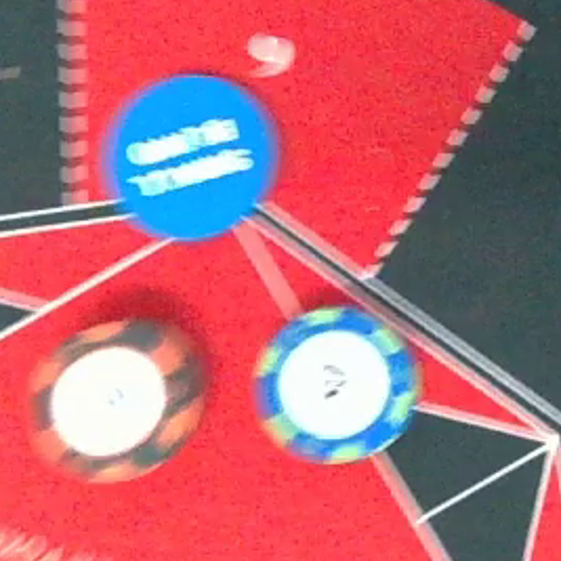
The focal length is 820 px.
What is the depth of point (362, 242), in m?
0.23
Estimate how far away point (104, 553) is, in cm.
22.8
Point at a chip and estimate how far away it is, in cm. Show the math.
Pixel: (337, 381)
Edges: (257, 384), (417, 384)
Size in the image = 417 - 257 = 160 px
True size ≈ 4.3 cm
Depth = focal length × true size / size in the image = 820 × 4.3 / 160 = 22.0 cm
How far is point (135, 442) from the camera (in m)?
0.21
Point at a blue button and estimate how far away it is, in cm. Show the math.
Pixel: (194, 139)
Edges: (106, 157), (274, 157)
Size in the image = 274 - 106 = 168 px
True size ≈ 5.0 cm
Depth = focal length × true size / size in the image = 820 × 5.0 / 168 = 24.4 cm
